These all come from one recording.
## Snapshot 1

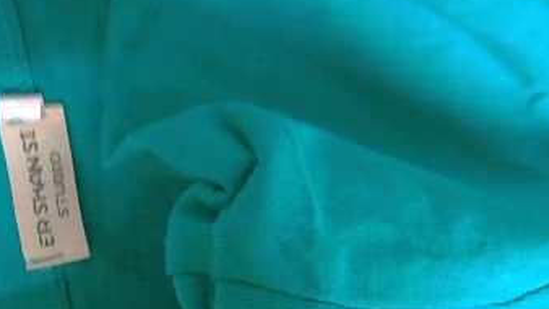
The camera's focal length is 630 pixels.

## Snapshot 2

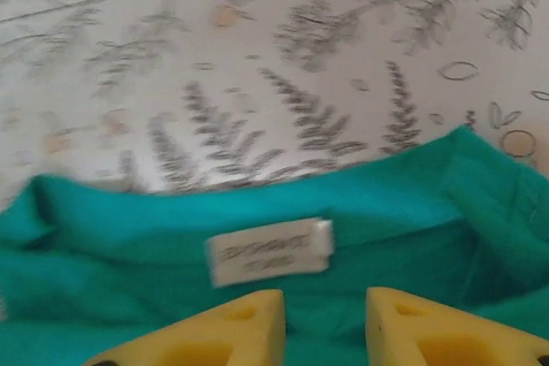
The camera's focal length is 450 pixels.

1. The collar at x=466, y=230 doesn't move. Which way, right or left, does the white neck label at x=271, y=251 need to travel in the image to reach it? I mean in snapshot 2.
Right
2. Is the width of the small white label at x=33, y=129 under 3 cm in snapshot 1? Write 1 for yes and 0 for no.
1
